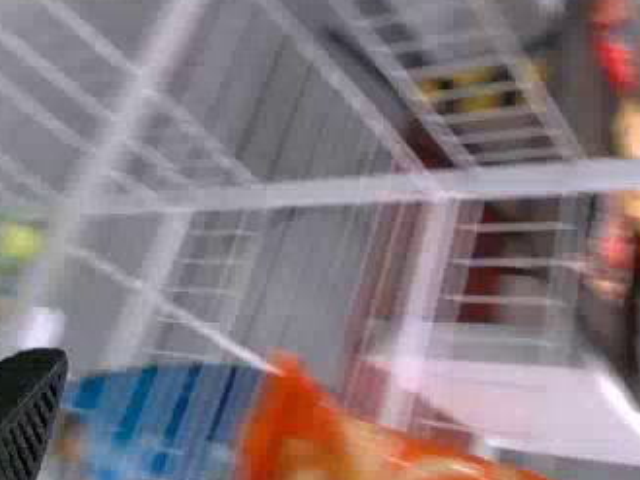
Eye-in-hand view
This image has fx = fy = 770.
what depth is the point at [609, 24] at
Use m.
around 1.387 m
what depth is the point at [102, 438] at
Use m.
around 0.468 m
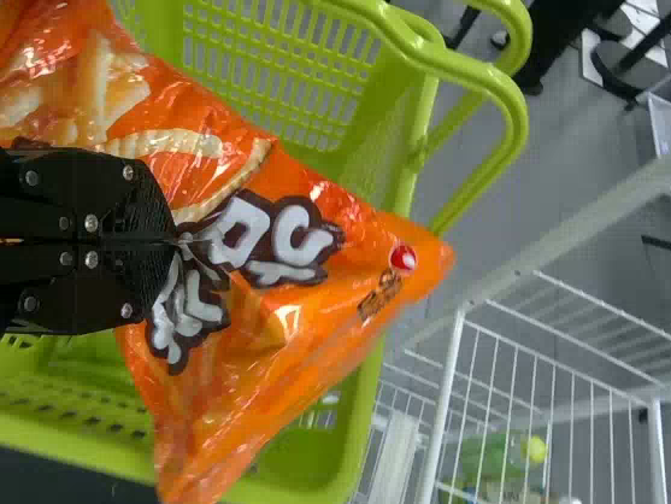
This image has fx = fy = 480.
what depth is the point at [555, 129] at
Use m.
around 1.879 m
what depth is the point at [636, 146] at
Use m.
around 1.999 m
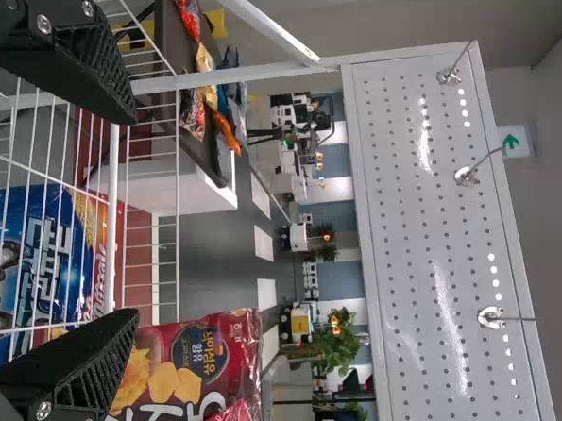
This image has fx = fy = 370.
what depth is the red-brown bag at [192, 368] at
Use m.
around 0.414 m
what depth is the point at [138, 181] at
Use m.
around 2.018 m
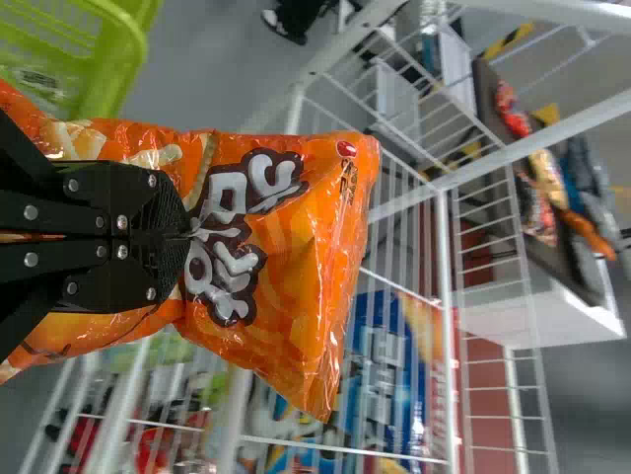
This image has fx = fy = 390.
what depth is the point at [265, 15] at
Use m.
around 1.908 m
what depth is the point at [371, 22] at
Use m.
around 0.346 m
